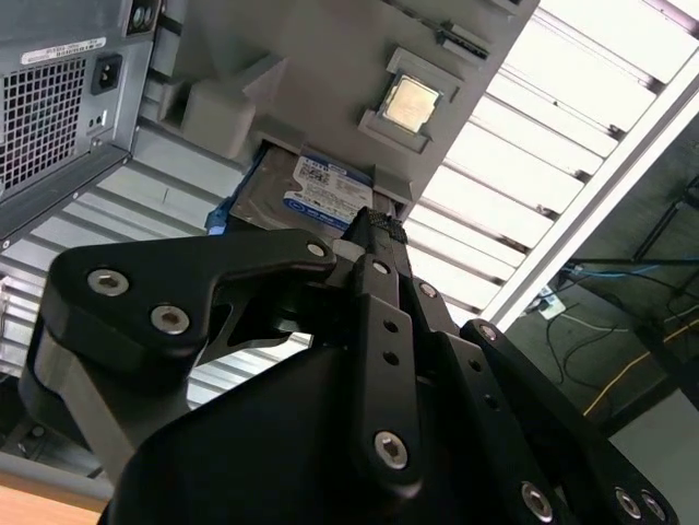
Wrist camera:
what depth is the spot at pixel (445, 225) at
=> 392 millimeters
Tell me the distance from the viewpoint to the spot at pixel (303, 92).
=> 328 millimeters
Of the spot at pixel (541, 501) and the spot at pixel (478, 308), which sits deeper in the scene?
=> the spot at pixel (478, 308)
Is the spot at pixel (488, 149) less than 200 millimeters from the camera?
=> nope
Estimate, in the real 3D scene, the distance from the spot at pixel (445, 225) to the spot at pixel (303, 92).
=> 168 millimeters
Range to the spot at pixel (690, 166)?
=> 1182 millimeters
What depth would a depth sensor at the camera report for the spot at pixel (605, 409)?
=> 1706 millimeters
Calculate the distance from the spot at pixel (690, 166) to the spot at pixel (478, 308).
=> 1141 millimeters
